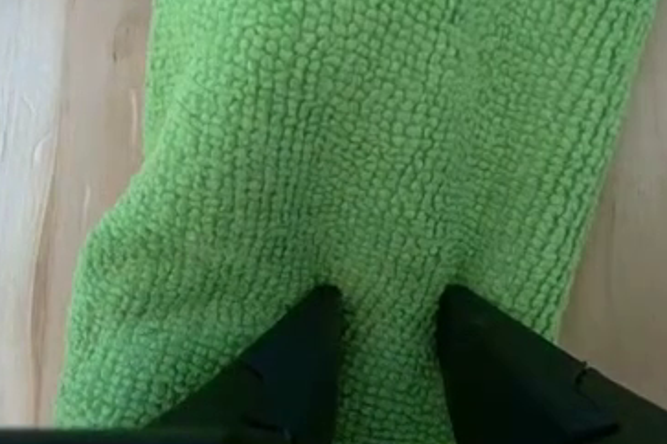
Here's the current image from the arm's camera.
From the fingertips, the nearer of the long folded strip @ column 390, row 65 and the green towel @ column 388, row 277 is the green towel.
